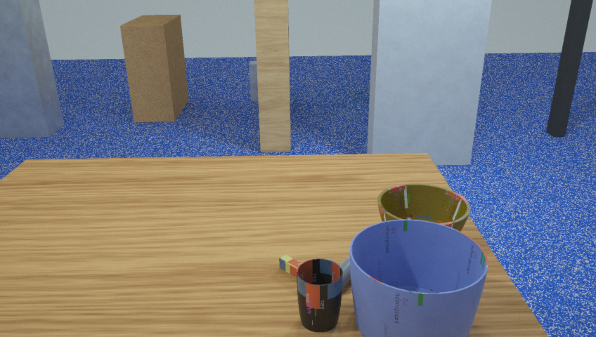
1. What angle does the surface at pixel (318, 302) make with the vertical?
2°
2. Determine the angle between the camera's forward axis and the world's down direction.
67°
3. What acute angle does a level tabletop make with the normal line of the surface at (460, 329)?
7°
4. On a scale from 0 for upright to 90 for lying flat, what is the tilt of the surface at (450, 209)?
17°
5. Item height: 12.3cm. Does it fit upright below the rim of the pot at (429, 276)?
no
